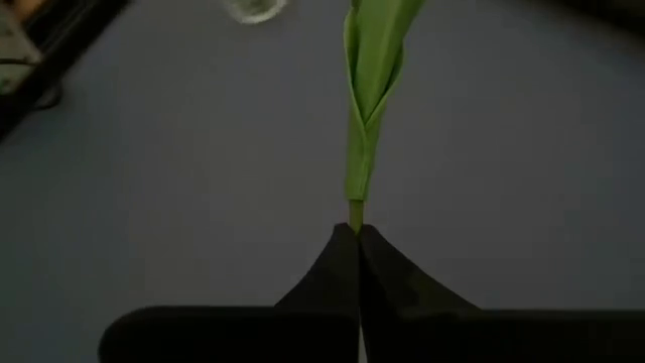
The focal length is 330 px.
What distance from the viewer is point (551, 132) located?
0.190 metres

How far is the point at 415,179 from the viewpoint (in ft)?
0.674

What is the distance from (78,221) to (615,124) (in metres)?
0.391

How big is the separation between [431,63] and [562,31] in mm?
80

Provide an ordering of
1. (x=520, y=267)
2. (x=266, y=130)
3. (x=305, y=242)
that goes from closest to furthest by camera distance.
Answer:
(x=520, y=267) → (x=305, y=242) → (x=266, y=130)

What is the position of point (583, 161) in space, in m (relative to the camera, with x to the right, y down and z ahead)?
(0.145, -0.012, 0.182)

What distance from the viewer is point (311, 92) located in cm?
24.3

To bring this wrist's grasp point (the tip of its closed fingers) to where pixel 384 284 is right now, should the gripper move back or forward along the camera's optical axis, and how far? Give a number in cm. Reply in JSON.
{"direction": "back", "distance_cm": 4.1}

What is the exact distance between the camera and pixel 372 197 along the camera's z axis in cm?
21.0

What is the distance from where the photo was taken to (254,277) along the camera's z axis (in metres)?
0.218

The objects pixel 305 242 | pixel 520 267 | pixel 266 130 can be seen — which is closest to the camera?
pixel 520 267

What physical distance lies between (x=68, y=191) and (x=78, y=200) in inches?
0.67

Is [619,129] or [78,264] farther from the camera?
[78,264]

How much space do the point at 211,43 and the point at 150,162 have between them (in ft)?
0.378

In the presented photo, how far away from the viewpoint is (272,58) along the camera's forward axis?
10.31 inches

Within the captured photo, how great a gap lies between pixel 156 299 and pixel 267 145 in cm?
13.8

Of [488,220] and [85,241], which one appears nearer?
[488,220]

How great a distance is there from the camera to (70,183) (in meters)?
0.290

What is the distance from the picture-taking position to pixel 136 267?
24.7cm

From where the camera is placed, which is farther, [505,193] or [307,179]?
[307,179]

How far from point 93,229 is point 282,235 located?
0.171 metres

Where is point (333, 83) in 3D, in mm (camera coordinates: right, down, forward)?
(6, -73, 240)

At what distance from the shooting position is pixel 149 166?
269 mm

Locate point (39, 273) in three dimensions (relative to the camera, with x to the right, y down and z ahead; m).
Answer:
(-0.240, 0.077, 0.273)

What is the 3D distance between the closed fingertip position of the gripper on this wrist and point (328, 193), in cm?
11.1

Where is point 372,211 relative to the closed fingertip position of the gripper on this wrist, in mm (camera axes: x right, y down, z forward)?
(20, 0, 99)

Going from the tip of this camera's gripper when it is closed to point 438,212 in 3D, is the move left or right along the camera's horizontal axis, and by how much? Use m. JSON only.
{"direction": "right", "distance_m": 0.058}
